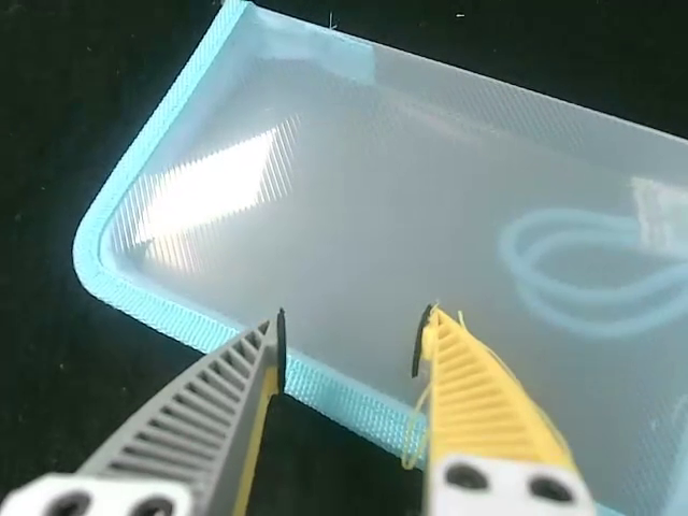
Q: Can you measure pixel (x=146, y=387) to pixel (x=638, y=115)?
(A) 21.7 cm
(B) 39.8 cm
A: A
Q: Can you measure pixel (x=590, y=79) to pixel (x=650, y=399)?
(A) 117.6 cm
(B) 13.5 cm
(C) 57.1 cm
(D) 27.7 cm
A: B
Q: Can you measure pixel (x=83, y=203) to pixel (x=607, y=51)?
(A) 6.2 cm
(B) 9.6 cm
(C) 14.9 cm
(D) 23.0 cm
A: D
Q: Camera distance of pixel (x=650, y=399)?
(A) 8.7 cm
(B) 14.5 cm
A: B
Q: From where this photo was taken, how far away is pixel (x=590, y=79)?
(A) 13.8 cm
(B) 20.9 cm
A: B
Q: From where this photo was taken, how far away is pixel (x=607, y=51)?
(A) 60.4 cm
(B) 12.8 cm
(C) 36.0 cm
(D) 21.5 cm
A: D
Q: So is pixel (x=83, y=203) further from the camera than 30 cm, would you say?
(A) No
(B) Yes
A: A
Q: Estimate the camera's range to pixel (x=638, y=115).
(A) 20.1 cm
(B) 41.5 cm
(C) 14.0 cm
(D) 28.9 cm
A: A
